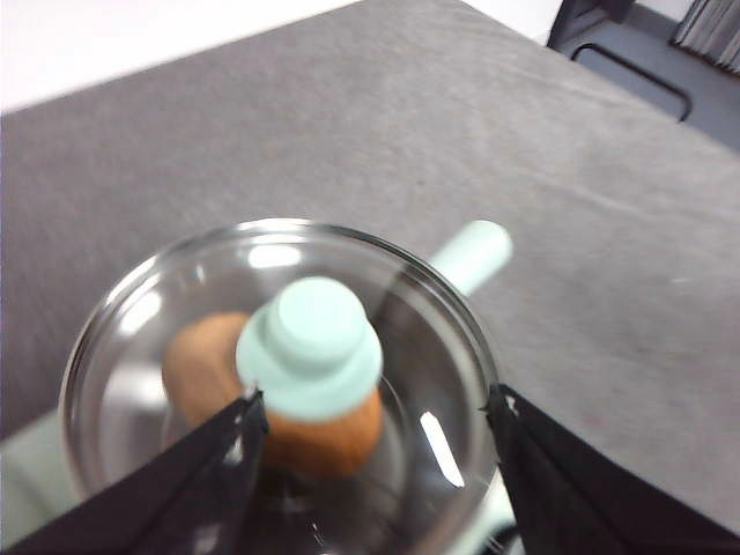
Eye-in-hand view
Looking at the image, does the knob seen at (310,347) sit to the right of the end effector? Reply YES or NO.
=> NO
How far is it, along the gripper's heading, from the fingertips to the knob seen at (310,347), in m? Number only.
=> 0.038
